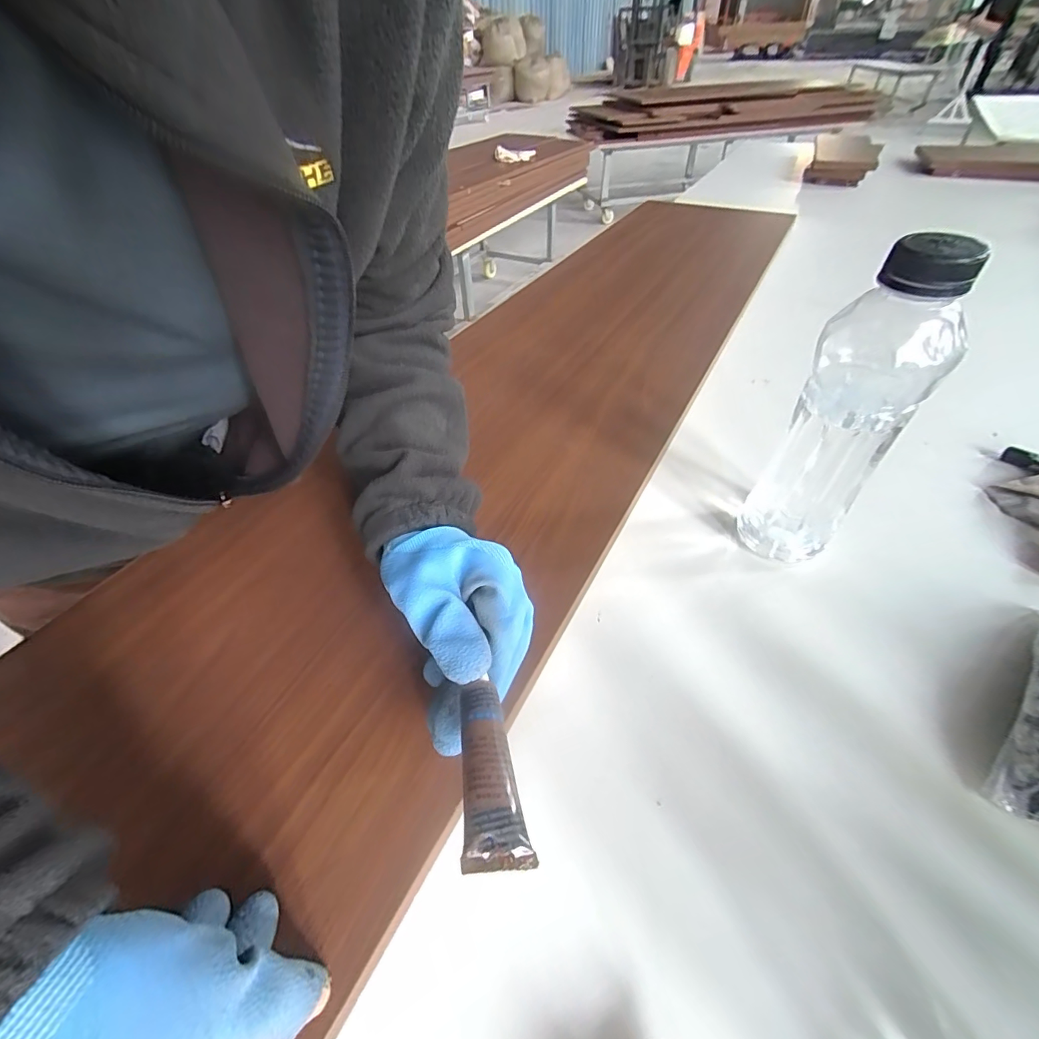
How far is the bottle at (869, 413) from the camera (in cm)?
30.6
